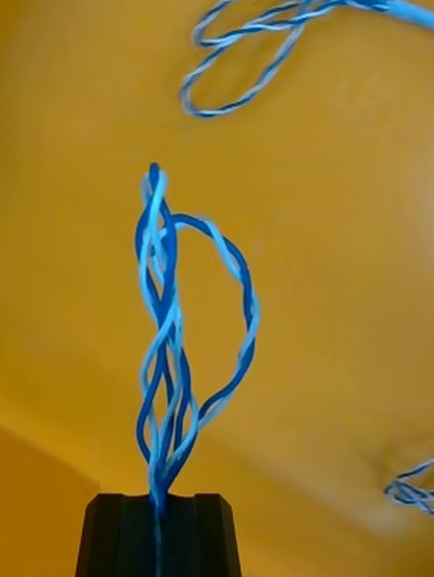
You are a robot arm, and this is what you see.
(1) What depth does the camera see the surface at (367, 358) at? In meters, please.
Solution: 0.229
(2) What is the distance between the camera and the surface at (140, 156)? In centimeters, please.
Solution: 20.3
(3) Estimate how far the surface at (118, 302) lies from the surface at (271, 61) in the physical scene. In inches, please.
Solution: 4.0
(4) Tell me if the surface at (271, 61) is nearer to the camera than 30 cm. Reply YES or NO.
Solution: YES
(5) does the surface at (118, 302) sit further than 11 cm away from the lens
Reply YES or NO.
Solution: YES
